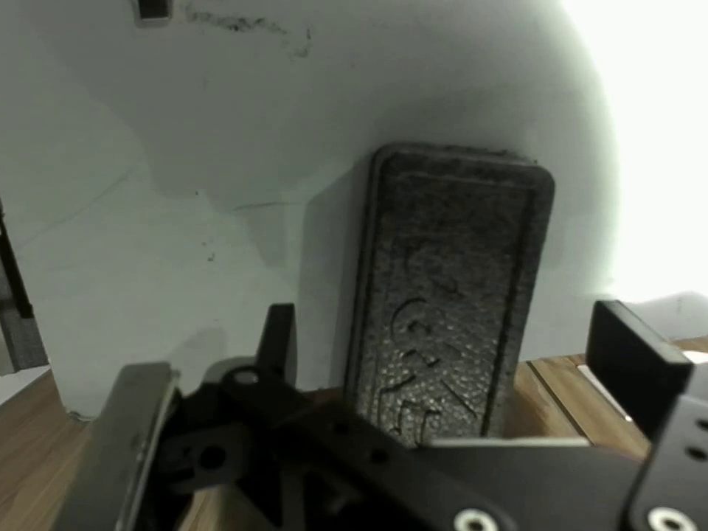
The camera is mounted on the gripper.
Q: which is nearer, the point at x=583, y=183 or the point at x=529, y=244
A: The point at x=529, y=244
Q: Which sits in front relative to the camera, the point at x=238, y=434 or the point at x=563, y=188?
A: The point at x=238, y=434
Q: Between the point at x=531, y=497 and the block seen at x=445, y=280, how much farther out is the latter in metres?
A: 0.073 m
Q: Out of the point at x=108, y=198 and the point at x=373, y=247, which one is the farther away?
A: The point at x=108, y=198
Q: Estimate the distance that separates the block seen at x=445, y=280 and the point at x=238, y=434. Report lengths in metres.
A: 0.073 m
